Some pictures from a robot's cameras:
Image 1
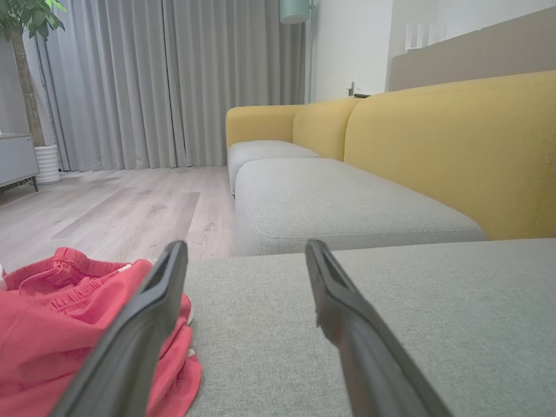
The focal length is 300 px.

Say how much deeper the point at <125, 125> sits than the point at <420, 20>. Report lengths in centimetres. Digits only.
156
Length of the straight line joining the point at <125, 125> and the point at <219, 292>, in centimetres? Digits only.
360
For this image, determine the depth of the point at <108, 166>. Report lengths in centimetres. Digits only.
340
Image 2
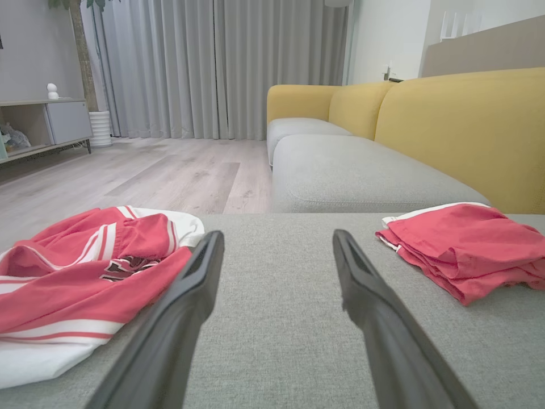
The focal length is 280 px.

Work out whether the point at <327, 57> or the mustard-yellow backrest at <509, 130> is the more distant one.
point at <327, 57>
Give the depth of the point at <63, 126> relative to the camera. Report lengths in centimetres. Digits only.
226
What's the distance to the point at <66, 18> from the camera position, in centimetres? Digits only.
275
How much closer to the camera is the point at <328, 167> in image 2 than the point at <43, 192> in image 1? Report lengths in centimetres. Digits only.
152
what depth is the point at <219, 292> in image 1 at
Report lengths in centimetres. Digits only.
35
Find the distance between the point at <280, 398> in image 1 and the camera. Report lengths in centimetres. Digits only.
22
